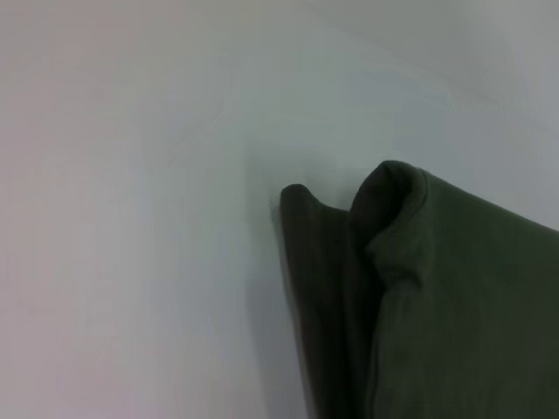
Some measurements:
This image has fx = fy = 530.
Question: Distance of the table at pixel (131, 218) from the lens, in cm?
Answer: Depth: 21.0 centimetres.

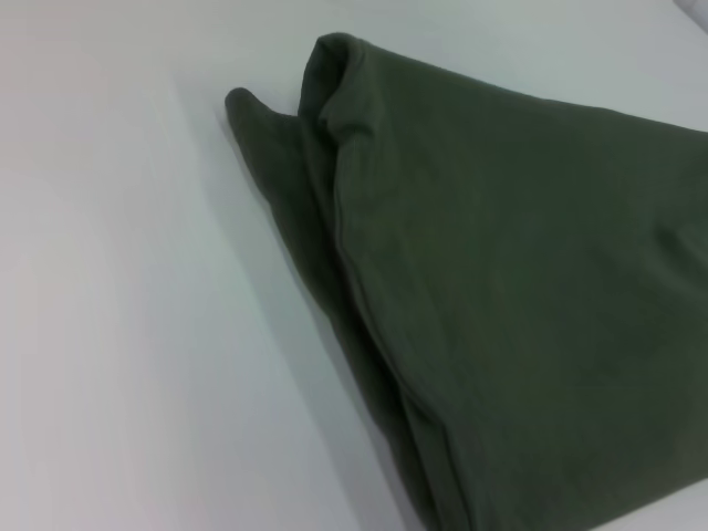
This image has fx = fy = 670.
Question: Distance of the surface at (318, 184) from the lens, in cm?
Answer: Depth: 29.2 centimetres.

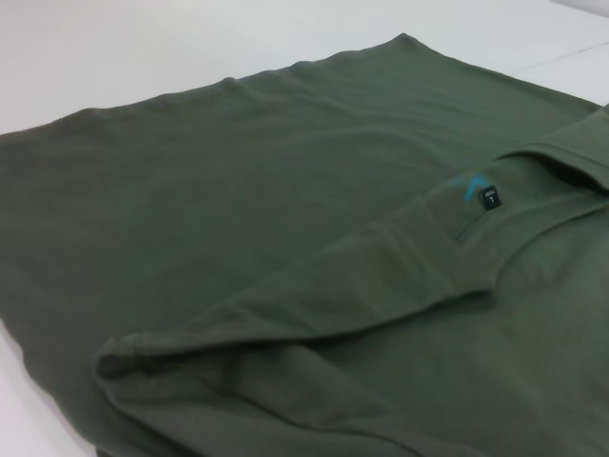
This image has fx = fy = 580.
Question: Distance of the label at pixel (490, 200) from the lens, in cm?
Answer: Depth: 39.2 centimetres.

